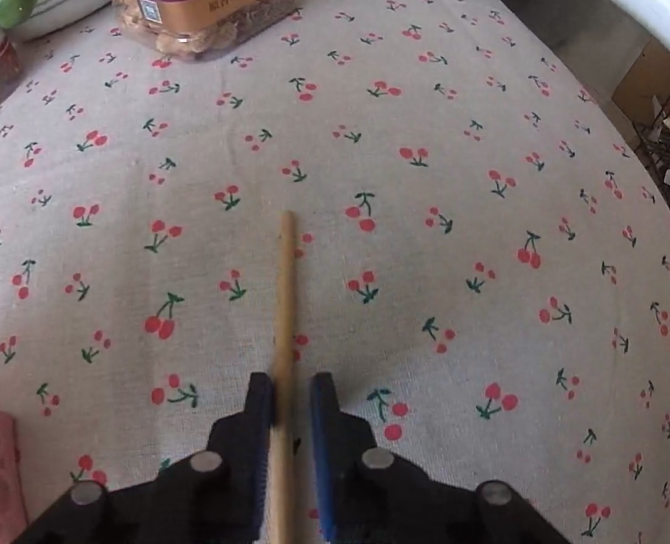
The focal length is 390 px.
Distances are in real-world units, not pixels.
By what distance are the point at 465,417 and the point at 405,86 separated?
158 millimetres

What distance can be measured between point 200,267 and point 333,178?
0.065 metres

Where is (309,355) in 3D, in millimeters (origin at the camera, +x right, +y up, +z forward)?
(-8, -28, 129)

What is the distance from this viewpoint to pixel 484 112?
18.3cm

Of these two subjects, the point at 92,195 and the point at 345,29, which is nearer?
the point at 92,195

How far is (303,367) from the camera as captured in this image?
127 millimetres

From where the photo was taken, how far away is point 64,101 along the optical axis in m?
0.168

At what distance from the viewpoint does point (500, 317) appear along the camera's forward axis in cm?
13.9

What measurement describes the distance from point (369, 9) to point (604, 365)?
0.241m

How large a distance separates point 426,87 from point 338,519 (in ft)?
0.639

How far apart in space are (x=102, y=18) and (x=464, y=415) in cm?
32.7

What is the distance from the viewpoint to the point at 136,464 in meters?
0.108

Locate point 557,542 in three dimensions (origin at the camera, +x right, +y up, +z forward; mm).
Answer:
(45, -50, 51)

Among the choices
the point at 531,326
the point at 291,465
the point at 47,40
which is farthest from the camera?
the point at 47,40

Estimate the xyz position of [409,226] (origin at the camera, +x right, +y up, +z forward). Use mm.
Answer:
(29, 18, 152)

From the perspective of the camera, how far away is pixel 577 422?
0.124 meters

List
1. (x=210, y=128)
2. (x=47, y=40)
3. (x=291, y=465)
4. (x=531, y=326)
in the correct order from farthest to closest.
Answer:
(x=47, y=40) → (x=210, y=128) → (x=531, y=326) → (x=291, y=465)

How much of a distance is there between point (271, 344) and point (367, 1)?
23.1 cm

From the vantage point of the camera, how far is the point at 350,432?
0.090 meters

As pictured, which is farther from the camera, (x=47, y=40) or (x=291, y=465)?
(x=47, y=40)

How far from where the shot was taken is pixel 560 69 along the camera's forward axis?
0.693 ft

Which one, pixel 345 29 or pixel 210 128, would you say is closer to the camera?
pixel 210 128

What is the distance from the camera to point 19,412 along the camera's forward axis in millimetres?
107
